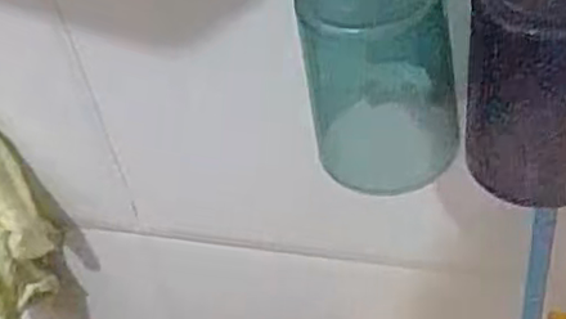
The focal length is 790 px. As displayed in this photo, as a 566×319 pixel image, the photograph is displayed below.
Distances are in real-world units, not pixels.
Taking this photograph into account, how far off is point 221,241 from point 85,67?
0.160 m

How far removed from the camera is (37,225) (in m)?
0.616

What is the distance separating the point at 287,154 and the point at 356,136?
0.561 feet

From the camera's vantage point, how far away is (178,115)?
0.554 metres

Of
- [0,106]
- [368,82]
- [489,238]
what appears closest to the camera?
[368,82]

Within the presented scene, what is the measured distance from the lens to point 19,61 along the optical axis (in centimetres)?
55.7

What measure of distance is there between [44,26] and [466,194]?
0.960 feet

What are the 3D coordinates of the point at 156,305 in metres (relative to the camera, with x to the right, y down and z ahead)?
(-0.109, 0.128, 0.699)

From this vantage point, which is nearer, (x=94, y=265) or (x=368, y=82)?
(x=368, y=82)

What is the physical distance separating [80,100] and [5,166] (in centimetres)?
7.9

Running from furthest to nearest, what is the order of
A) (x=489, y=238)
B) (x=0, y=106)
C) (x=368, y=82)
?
(x=0, y=106) → (x=489, y=238) → (x=368, y=82)

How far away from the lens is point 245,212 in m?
0.585

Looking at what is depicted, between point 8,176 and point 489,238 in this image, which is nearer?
point 489,238

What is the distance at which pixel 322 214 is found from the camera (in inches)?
22.12

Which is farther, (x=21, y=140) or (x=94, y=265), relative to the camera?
(x=94, y=265)

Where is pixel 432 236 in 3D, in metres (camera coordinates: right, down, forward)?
(0.103, 0.053, 0.531)

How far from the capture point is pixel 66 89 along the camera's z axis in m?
0.563

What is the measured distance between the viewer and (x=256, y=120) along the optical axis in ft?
1.754

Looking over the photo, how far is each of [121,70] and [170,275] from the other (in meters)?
0.196

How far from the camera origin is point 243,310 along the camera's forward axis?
67.4cm

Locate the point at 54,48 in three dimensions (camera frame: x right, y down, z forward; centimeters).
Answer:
(-14.9, -7.2, 54.5)

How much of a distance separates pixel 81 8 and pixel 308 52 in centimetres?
23.2

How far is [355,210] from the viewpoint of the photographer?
54.7cm
